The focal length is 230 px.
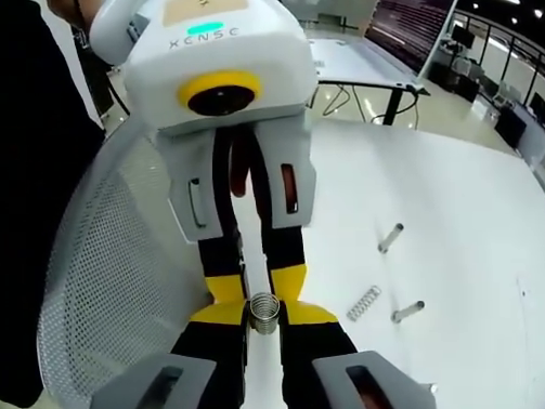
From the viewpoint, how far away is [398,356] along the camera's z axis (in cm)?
20.5

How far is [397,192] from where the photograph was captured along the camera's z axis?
1.226 feet

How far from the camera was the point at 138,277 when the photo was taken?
0.714 feet

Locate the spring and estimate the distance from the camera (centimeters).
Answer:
[264,312], 11.7 centimeters

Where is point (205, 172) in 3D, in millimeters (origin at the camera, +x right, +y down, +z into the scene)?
(-34, -16, 113)

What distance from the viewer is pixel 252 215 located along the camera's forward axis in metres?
0.337

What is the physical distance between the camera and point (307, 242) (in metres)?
0.309

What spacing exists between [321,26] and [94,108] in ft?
16.447

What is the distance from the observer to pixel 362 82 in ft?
1.228

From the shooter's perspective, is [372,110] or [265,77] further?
[372,110]

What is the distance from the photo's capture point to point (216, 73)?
0.207 ft

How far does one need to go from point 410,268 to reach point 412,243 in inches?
1.74

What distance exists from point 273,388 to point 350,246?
8.34 inches

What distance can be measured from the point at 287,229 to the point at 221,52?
3.62 inches

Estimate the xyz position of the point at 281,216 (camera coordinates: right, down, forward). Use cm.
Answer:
(0.5, 0.7, 12.2)

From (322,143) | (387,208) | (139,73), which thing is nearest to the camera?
(139,73)

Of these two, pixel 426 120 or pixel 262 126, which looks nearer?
pixel 262 126

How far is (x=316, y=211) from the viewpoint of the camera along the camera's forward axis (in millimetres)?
343
